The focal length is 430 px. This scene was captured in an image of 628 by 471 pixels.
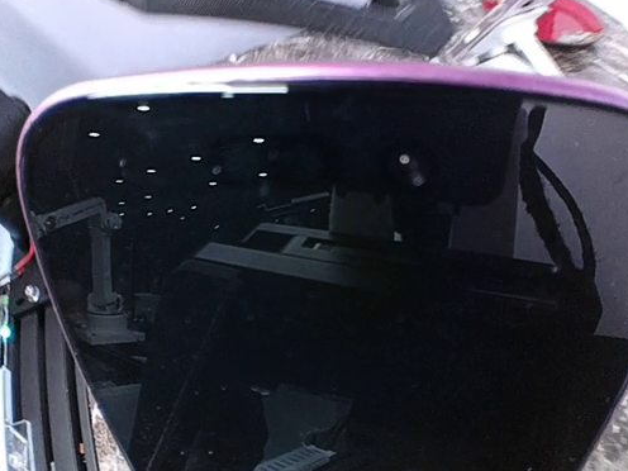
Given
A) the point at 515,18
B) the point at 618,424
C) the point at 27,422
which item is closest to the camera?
the point at 618,424

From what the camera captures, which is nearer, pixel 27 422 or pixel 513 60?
pixel 27 422

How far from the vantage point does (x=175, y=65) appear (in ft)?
1.721

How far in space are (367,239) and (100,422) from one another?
0.292m

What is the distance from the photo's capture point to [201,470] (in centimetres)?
6.0

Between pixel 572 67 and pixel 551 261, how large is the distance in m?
0.475

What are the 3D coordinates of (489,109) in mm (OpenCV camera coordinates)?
(15, -11, 34)

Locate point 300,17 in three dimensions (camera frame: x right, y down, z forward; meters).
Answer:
(-0.004, -0.055, 0.100)

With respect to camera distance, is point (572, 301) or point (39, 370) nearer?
point (572, 301)

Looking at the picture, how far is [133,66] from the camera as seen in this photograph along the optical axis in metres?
0.506

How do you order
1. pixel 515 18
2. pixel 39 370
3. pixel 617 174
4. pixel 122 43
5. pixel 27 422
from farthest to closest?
pixel 122 43, pixel 515 18, pixel 39 370, pixel 27 422, pixel 617 174

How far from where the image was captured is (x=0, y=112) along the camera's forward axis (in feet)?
0.887

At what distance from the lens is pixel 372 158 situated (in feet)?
0.125

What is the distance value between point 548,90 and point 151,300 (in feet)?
0.152

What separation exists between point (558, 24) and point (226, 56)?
0.427 metres

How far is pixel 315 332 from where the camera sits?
1.81 inches

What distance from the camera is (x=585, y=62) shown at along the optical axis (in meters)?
0.395

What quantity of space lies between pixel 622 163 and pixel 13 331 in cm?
41.4

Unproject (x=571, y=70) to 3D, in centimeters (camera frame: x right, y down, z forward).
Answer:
(27.5, -18.2, 38.9)

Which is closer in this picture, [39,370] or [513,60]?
[39,370]

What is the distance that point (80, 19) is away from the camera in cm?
43.1

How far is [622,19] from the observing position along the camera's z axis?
467 mm
